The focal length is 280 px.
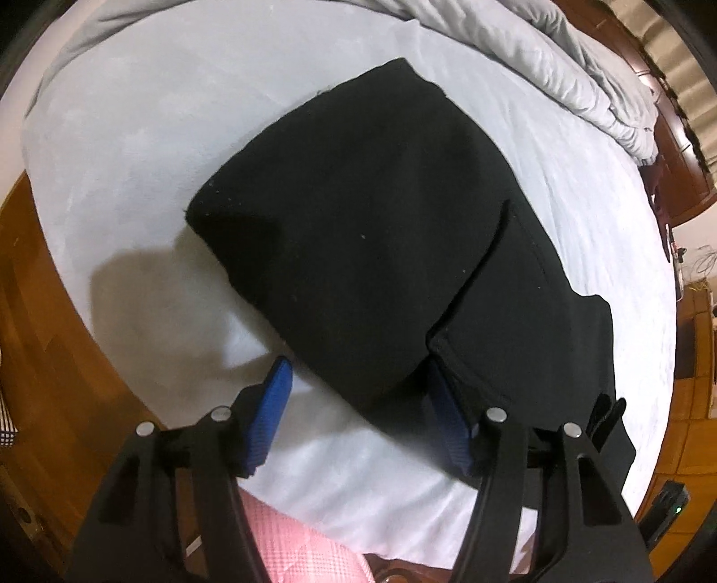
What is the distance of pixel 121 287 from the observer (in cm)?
9.2

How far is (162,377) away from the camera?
0.094 meters

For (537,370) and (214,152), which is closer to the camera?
(214,152)

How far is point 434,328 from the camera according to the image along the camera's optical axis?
13.2cm

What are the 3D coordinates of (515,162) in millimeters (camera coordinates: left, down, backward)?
(-147, -129, -202)

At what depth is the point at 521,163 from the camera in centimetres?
20.7

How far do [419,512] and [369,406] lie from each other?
0.254 ft

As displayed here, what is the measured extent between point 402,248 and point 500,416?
0.289 feet

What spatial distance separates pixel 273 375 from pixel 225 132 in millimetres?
128

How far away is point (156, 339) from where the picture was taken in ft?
0.314

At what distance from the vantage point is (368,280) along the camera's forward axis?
0.404 ft

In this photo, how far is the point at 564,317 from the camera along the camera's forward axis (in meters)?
0.178

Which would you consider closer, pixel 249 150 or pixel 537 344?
pixel 249 150

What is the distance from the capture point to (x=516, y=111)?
244 millimetres

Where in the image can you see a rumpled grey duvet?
(516, 50)

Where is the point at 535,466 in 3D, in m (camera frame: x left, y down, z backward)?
(-0.056, 0.052, -0.062)

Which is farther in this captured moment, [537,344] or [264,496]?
[537,344]

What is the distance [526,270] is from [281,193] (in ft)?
0.531
